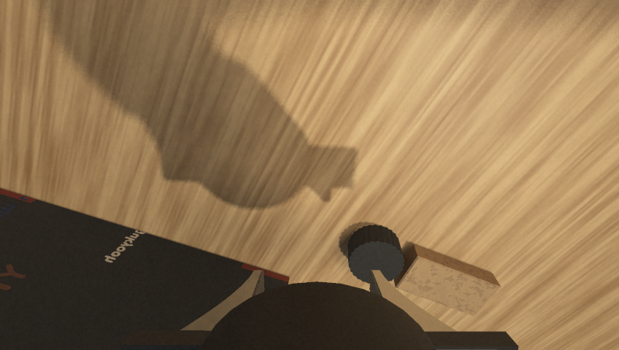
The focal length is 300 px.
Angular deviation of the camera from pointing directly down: 26 degrees
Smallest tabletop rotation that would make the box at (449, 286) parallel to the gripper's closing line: 21 degrees
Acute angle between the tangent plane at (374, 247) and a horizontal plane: 0 degrees
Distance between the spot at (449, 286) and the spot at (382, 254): 0.046 m
